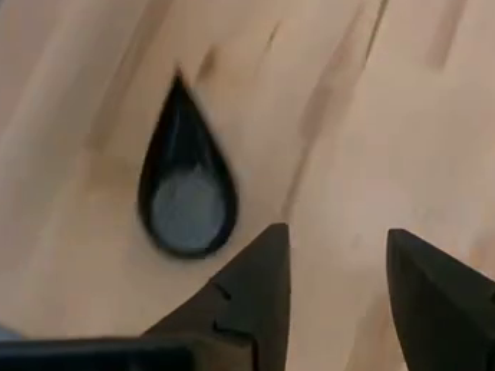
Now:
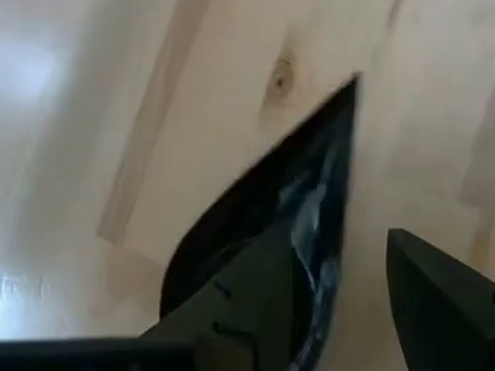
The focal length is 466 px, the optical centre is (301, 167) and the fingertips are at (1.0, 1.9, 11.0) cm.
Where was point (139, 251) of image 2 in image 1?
[115, 154]
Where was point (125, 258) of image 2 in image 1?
[104, 161]
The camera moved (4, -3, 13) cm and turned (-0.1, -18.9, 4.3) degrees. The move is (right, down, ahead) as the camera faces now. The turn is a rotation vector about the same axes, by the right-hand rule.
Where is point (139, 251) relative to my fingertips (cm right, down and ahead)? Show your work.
In image 1: (115, 154)
Lens distortion: small
Without the rotation = (115, 154) rotated by (0.1, 18.9, -4.3) degrees = (277, 162)
Disparity in x = 277 - 139 = 138 px
Pixels from centre = 277 - 301 = -24 px
Depth = (focal length * move right - pixels from centre * move ahead) / disparity = (466 * 4 - (-24) * 13) / 138 = (1864 - (-312)) / 138 = 2176 / 138 = 15.8 cm
Right of the camera = (x - centre x) * depth / focal length = (139 - 301) * 15.8 / 466 = -5.5 cm
Down from the camera = (y - centre y) * depth / focal length = (251 - 167) * 15.8 / 466 = 2.8 cm
From the fingertips = (right, down, depth) - fingertips = (-5.5, 2.8, 15.8) - (1.0, 1.9, 11.0) = (-6.5, 0.9, 4.8) cm
Is that point where the fingertips would close? no
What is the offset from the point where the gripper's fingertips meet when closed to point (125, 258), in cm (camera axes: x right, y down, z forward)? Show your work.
In image 1: (104, 161)
Lens distortion: small
Without the rotation = (104, 161) rotated by (0.1, 18.9, -4.3) degrees = (268, 169)
Disparity in x = 268 - 125 = 143 px
Pixels from centre = 268 - 301 = -33 px
Depth = (focal length * move right - pixels from centre * move ahead) / disparity = (466 * 4 - (-33) * 13) / 143 = (1864 - (-429)) / 143 = 2293 / 143 = 16.0 cm
Right of the camera = (x - centre x) * depth / focal length = (125 - 301) * 16.0 / 466 = -6.0 cm
Down from the camera = (y - centre y) * depth / focal length = (258 - 167) * 16.0 / 466 = 3.1 cm
From the fingertips = (right, down, depth) - fingertips = (-6.0, 3.1, 16.0) - (1.0, 1.9, 11.0) = (-7.0, 1.2, 5.0) cm
Is that point where the fingertips would close? no
